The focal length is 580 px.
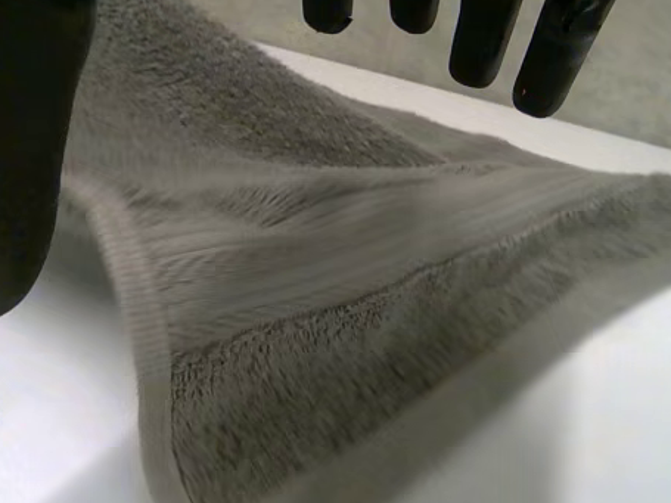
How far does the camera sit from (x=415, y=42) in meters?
0.669

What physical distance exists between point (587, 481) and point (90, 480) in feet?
0.450

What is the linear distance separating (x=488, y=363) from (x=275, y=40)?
25.08 inches

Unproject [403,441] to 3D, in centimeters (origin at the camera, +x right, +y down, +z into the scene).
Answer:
(2.0, 5.6, 17.5)

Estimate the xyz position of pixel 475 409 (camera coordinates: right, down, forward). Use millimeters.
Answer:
(45, 51, 192)

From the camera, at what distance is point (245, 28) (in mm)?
763

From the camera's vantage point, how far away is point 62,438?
0.144m

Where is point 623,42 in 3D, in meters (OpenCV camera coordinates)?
(0.286, -0.209, 0.583)

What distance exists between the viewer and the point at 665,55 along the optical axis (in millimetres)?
572

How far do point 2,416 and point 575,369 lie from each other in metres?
0.190

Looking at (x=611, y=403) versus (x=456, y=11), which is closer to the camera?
(x=611, y=403)

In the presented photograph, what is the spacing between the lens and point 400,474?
164mm

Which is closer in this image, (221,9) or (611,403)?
(611,403)

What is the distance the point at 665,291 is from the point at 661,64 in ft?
1.271

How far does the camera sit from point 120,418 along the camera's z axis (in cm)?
15.4

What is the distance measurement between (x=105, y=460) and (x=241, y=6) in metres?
0.720

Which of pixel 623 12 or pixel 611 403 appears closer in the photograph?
pixel 611 403

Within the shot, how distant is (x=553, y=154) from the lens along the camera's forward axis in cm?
51.3

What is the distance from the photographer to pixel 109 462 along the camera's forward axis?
0.142m

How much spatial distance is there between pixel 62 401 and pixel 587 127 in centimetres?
60.3

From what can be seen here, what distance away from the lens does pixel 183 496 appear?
0.465 ft
